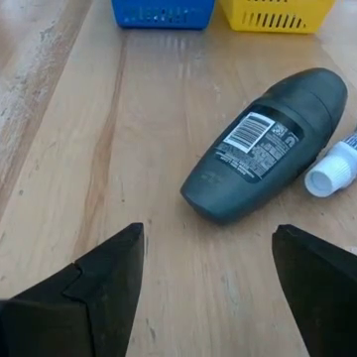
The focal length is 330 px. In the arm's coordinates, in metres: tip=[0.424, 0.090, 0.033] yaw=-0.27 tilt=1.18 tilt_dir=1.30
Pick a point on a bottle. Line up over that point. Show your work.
Bottle: pixel (266, 144)
Where the gripper would land: (202, 287)
Gap right in the picture ~ 0.030 m
Gap up in the picture ~ 0.054 m
Picture right, in the arm's axes = (cos(yaw), sin(yaw)) = (cos(-0.27), sin(-0.27)) = (0.964, -0.267)
Picture up, in the arm's axes = (-sin(yaw), cos(yaw)) = (0.267, 0.964)
Move = gap right * picture right + gap up * picture up = 0.030 * (0.964, -0.267) + 0.054 * (0.267, 0.964) = (0.043, 0.044) m
Target = tip + move = (0.424, 0.090) + (0.043, 0.044) = (0.467, 0.134) m
Distance to move = sqrt(0.043**2 + 0.044**2) = 0.062 m
Lined up already (within 0.02 m)? 0.062 >= 0.02, so no
